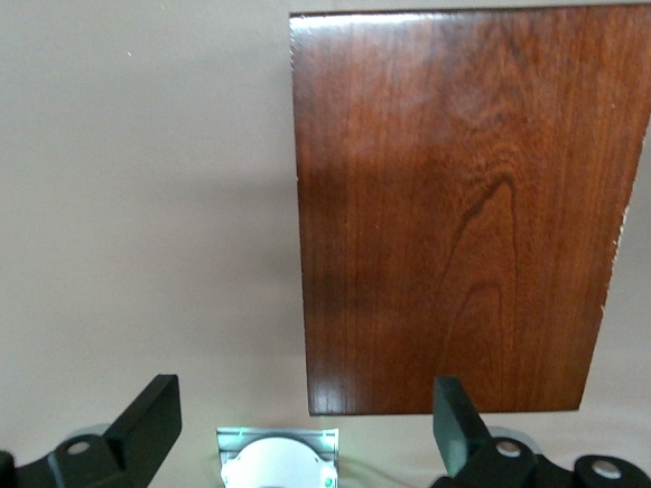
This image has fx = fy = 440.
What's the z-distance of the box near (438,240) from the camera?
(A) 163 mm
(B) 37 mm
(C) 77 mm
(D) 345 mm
(D) 345 mm
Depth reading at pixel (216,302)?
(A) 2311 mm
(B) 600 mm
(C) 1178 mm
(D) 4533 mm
(B) 600 mm
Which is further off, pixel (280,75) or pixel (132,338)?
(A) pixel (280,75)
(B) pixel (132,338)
(B) pixel (132,338)
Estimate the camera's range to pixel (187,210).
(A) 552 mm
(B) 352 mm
(A) 552 mm
